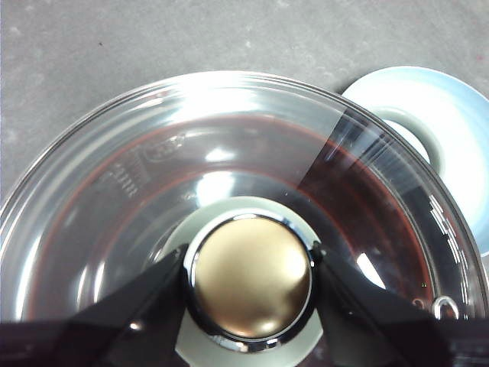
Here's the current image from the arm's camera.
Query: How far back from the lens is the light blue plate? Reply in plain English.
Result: The light blue plate is at a depth of 38.3 centimetres.
